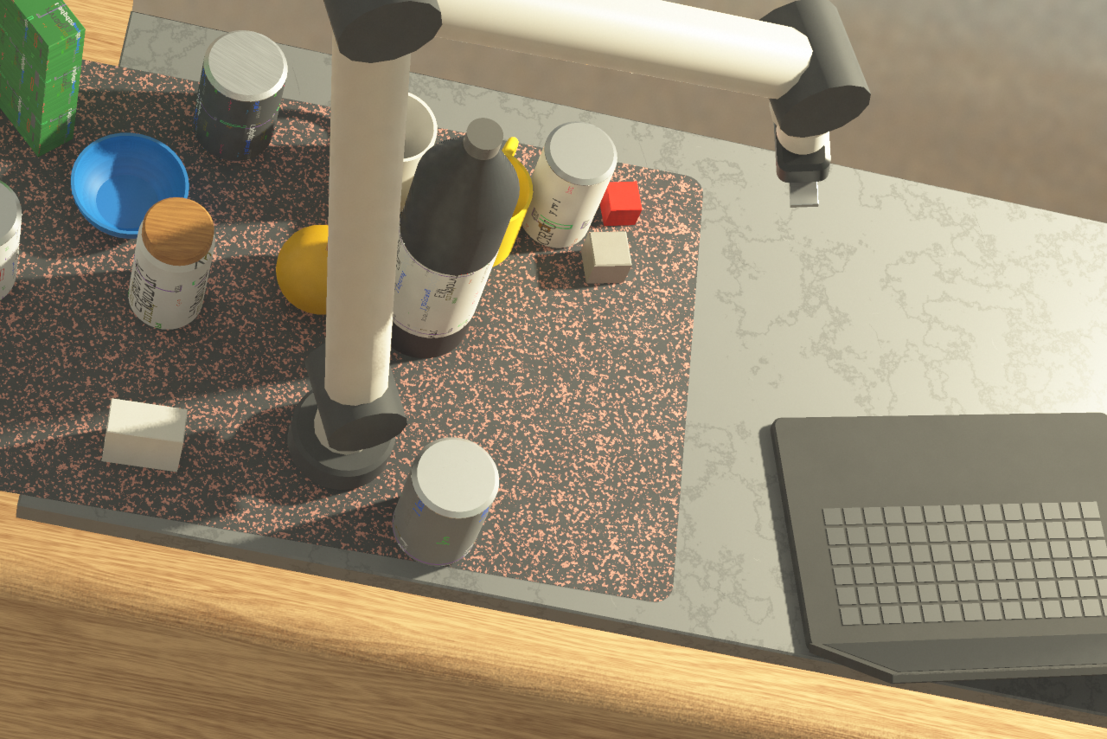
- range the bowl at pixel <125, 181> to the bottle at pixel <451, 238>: 0.36 m
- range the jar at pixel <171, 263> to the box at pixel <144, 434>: 0.15 m
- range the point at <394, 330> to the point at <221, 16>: 0.54 m
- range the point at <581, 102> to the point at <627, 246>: 0.40 m
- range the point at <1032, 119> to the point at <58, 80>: 1.01 m
